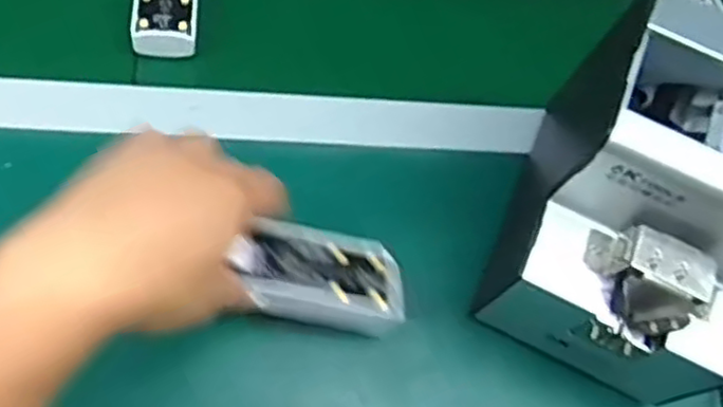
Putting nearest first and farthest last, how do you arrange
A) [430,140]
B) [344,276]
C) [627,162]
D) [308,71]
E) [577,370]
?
[627,162], [344,276], [577,370], [430,140], [308,71]

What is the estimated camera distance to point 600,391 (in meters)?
0.467

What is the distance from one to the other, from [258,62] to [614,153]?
1.291 ft

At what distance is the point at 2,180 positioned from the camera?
44.1cm

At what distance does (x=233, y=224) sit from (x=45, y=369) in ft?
0.335

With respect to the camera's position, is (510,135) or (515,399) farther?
(510,135)

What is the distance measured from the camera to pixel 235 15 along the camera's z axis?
669 millimetres

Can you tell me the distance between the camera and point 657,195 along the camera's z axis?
1.269ft

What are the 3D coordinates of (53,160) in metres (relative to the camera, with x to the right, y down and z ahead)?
(-0.202, -0.029, 0.450)

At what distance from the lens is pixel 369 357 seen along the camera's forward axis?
437 millimetres

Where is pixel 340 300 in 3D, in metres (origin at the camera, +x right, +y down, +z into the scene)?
(-0.013, 0.055, 0.410)

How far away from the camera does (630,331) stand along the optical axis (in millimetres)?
409

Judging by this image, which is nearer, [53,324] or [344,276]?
[53,324]

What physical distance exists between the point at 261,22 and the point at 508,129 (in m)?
0.267

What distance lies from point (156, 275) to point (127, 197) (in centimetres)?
3.7

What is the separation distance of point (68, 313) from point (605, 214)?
0.946ft

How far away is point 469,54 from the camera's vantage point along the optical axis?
0.649 meters

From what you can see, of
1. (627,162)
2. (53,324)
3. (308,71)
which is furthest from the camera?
(308,71)

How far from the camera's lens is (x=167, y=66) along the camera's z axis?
50.7 cm

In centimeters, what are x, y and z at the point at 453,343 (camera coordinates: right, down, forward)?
(5.5, 8.5, 44.9)

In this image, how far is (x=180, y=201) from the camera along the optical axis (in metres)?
0.318

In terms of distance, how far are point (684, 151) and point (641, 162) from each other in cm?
2.3
